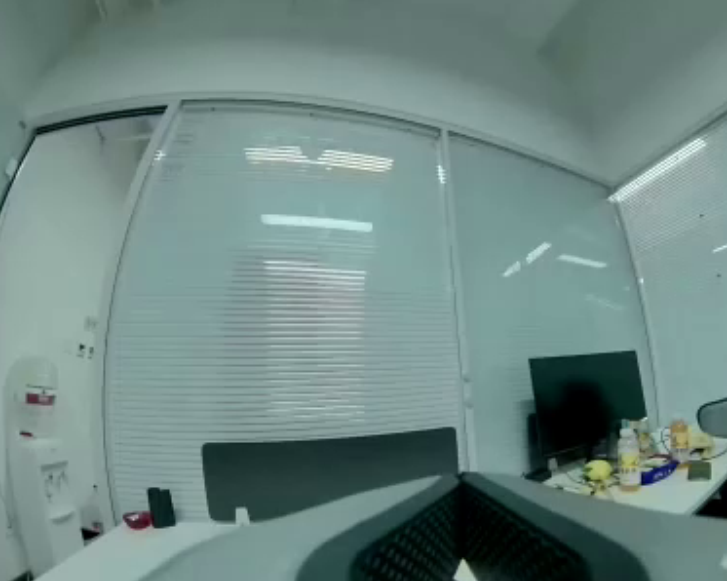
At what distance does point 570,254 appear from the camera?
120.0 centimetres

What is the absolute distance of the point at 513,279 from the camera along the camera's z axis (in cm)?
111.0

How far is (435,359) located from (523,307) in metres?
0.455

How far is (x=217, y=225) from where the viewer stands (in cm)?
103.6

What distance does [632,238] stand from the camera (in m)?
1.273

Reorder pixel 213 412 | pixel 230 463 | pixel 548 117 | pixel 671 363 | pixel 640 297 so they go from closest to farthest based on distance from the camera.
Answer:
pixel 230 463, pixel 213 412, pixel 671 363, pixel 640 297, pixel 548 117

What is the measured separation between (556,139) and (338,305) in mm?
1605

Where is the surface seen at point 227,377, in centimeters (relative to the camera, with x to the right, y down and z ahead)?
(-42.5, 25.1, 87.9)

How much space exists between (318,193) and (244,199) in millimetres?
267

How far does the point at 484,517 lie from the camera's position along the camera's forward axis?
75 mm

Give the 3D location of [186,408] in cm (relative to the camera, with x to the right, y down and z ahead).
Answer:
(-55.4, 33.4, 83.2)

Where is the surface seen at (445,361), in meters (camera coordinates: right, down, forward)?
(0.278, 0.247, 0.968)

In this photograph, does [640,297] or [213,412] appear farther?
[640,297]

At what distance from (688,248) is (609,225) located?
0.484 meters

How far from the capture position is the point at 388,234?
1.102 meters

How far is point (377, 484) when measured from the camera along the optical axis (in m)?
0.785

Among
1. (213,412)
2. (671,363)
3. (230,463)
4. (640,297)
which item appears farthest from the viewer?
(640,297)

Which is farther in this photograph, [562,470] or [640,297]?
[640,297]

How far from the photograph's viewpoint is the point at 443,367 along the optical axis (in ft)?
3.152

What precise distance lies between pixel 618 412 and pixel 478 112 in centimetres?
161.1

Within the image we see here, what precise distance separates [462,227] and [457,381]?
0.628m

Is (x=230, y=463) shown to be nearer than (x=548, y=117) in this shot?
Yes

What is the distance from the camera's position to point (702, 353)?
0.796m
